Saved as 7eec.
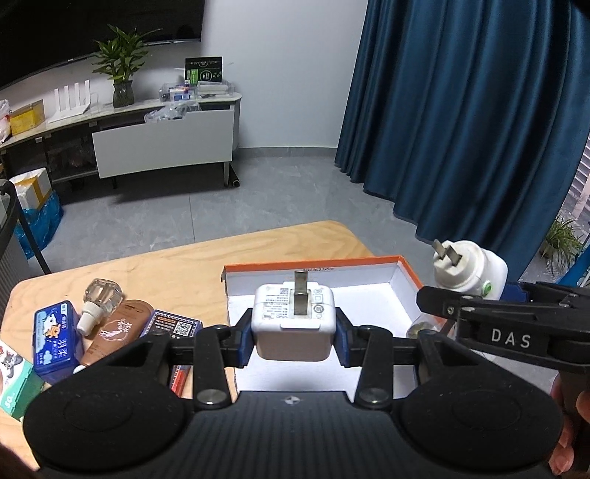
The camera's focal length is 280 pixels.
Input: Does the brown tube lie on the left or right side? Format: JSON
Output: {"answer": "left"}
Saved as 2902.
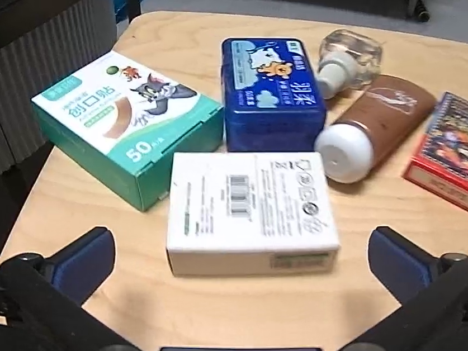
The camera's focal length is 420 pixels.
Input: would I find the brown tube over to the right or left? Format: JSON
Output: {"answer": "right"}
